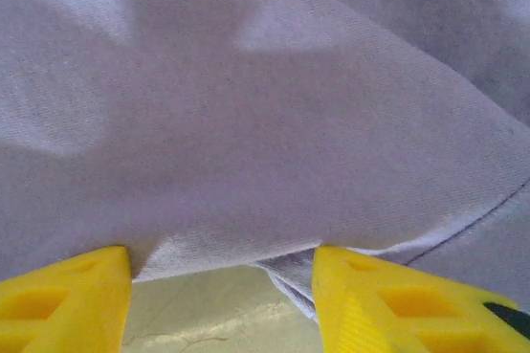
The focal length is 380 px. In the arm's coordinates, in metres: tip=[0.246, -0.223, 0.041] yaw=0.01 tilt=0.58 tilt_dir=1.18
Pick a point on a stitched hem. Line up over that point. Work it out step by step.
Stitched hem: at (526, 183)
Where the gripper would land: (221, 266)
Offset right in the picture ≈ 0.073 m
Offset up in the picture ≈ 0.020 m
Picture right, in the arm's axes = (cos(yaw), sin(yaw)) = (cos(0.01), sin(0.01)) = (1.000, 0.010)
Picture up, in the arm's axes = (-sin(yaw), cos(yaw)) = (-0.010, 1.000)
Move = offset right × picture right + offset up × picture up = 0.073 × (1.000, 0.010) + 0.020 × (-0.010, 1.000) = (0.073, 0.021) m
Target = tip + move = (0.246, -0.223) + (0.073, 0.021) = (0.319, -0.202) m
Distance to move = √(0.073² + 0.021²) = 0.076 m
Lined up to begin with (within 0.02 m)? 0.076 ≥ 0.02, so no
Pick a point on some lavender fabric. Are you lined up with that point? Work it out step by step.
Lavender fabric: at (203, 82)
Where the gripper would land: (221, 266)
Offset right in the picture ≈ -0.006 m
Offset up in the picture ≈ 0.046 m
Picture right, in the arm's axes = (cos(yaw), sin(yaw)) = (cos(0.01), sin(0.01)) = (1.000, 0.010)
Picture up, in the arm's axes = (-sin(yaw), cos(yaw)) = (-0.010, 1.000)
Move = offset right × picture right + offset up × picture up = -0.006 × (1.000, 0.010) + 0.046 × (-0.010, 1.000) = (-0.006, 0.046) m
Target = tip + move = (0.246, -0.223) + (-0.006, 0.046) = (0.240, -0.177) m
Distance to move = √((-0.006)² + 0.046²) = 0.046 m
Lined up (within 0.02 m)? 0.046 ≥ 0.02, so no
